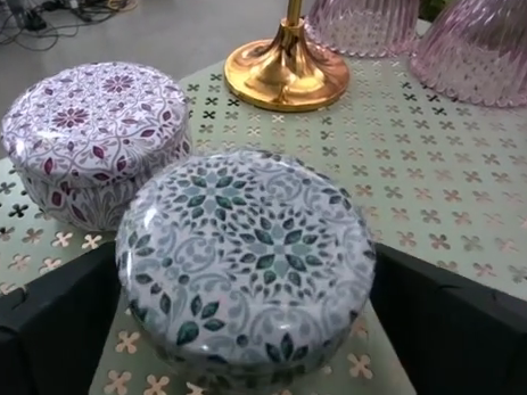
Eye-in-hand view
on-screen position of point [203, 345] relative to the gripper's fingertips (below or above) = below
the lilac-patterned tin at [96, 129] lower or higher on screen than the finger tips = higher
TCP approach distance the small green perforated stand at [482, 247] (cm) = 3
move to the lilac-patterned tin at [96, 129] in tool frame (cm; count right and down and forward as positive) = [-5, -4, 2]
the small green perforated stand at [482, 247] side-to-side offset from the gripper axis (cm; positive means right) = 9
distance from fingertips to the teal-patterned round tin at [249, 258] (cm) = 3
